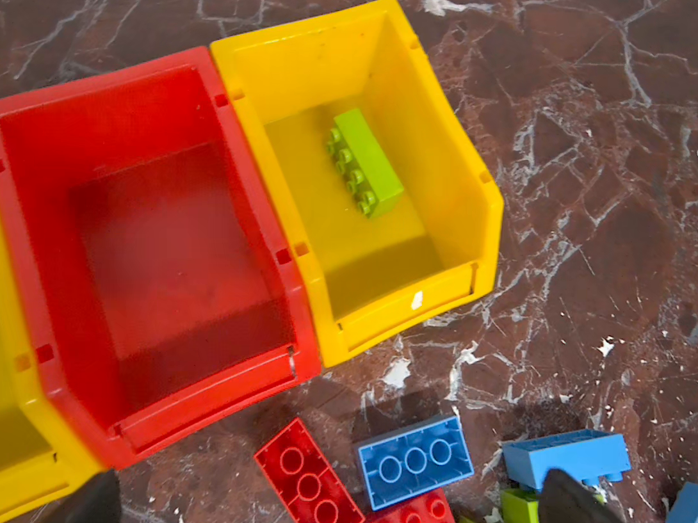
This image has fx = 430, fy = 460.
Of the two objects the blue brick at 414,459 and the red container at 162,292, the farther one from the fingertips is the red container.
Left/right direction to push the red container at 162,292 to the lime green lego at 376,187: right.
The way the lime green lego at 376,187 must go, vertically in the frame, to land at the red container at 162,292 is down.
